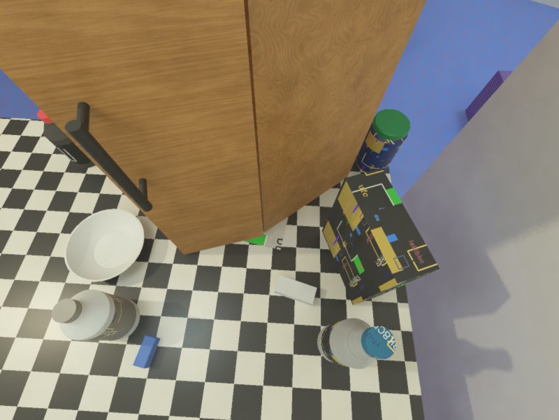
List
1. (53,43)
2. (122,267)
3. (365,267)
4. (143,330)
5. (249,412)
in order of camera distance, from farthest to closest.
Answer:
1. (122,267)
2. (143,330)
3. (249,412)
4. (365,267)
5. (53,43)

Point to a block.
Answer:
(146, 351)

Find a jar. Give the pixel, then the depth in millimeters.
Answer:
(383, 140), 537 millimeters

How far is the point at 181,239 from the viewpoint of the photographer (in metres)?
0.476

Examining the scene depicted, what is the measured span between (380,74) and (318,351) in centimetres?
44.4

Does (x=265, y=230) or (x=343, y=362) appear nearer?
(x=343, y=362)

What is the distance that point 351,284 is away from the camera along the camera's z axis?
0.486 meters

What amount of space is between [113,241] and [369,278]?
488mm

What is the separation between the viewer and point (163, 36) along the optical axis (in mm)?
184

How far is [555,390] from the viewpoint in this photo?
1.332ft

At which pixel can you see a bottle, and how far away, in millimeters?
(355, 343), 311 millimeters

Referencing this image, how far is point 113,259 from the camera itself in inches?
21.11

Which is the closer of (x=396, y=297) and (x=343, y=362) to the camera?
(x=343, y=362)

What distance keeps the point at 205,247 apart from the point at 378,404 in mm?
399

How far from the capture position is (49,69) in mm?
184

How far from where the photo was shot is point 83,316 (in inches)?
14.81

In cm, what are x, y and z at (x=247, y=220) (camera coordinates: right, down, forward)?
(-5.6, 1.9, 47.8)

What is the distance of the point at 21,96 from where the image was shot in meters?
1.960

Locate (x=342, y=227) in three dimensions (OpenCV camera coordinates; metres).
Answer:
(0.103, 0.028, 0.456)

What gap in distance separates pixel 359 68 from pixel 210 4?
8.32 inches

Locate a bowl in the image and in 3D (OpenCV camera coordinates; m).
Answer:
(104, 245), at (-0.347, 0.070, 0.548)
